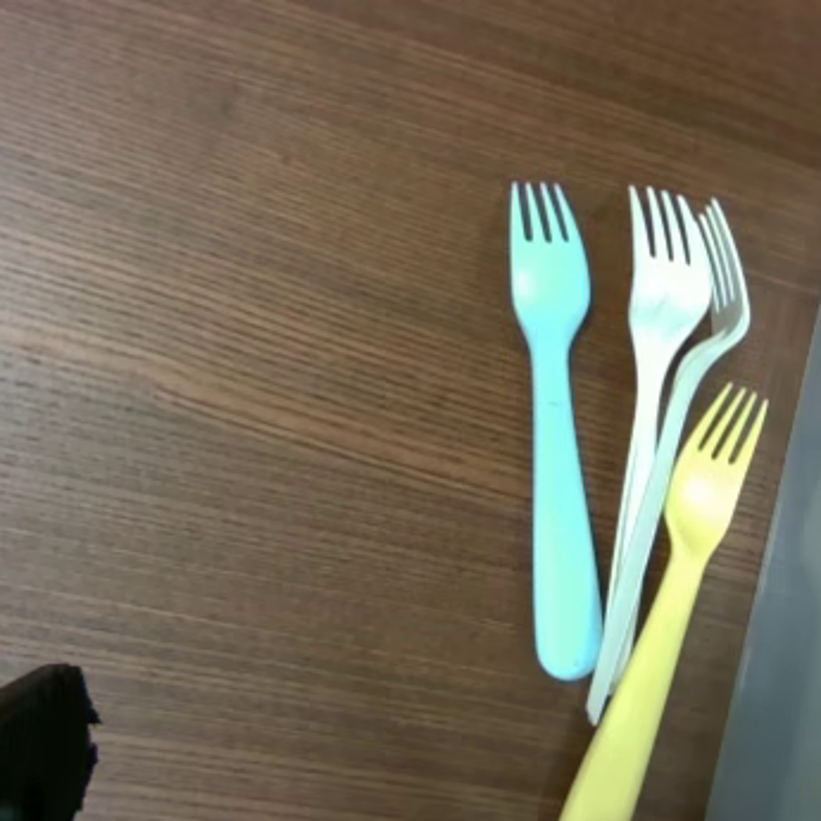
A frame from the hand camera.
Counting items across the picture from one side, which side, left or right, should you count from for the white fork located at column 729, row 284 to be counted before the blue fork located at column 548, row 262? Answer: Right.
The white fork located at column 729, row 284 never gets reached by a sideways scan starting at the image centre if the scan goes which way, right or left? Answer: Left.
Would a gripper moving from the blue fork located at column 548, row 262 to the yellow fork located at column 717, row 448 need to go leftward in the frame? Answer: No.
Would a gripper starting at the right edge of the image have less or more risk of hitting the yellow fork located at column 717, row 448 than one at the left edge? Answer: More.
